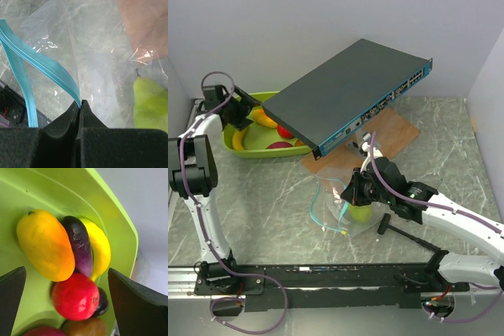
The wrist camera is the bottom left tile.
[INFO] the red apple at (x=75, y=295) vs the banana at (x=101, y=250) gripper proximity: red apple
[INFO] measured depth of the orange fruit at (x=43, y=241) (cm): 16.3
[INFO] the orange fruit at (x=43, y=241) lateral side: left
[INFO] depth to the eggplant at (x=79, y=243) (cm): 21.9
